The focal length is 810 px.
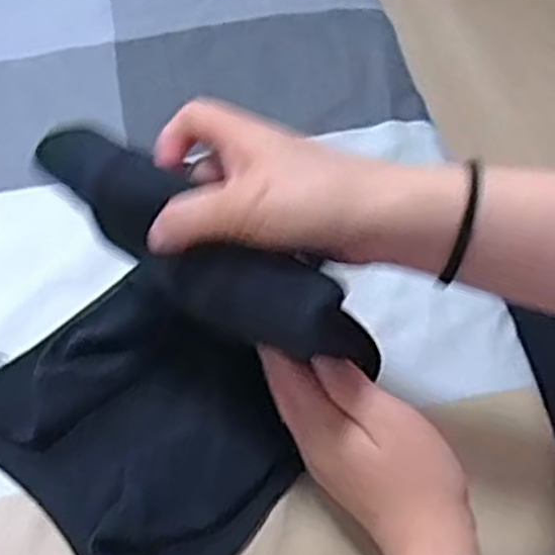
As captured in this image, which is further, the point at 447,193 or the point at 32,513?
the point at 32,513

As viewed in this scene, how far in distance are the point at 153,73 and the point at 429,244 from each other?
37.3 cm

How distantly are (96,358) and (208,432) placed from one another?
0.292ft

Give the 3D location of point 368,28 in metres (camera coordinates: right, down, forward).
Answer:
(0.079, -0.216, 0.703)

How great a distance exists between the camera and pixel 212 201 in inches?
15.22

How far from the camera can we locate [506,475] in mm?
523

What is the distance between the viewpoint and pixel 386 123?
0.65 metres

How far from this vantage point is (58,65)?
683mm

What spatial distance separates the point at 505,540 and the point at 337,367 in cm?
17.3

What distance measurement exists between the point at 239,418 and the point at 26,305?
173mm

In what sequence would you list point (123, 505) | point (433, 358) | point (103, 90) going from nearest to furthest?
point (123, 505) < point (433, 358) < point (103, 90)

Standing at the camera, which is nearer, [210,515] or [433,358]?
[210,515]

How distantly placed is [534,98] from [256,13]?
2.561 feet

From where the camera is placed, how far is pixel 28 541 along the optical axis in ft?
1.63

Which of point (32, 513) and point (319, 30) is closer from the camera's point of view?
point (32, 513)

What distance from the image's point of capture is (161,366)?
53.1 centimetres

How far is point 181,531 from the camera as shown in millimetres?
488

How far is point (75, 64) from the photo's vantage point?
684 millimetres

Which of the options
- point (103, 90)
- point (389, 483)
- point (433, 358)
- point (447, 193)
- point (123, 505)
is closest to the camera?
point (447, 193)

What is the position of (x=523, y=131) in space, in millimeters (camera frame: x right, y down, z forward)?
(396, -236, 1327)

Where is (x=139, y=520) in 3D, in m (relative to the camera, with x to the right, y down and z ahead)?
(-0.084, 0.146, 0.489)

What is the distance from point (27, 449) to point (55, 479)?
0.090 feet

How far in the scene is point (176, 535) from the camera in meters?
0.49
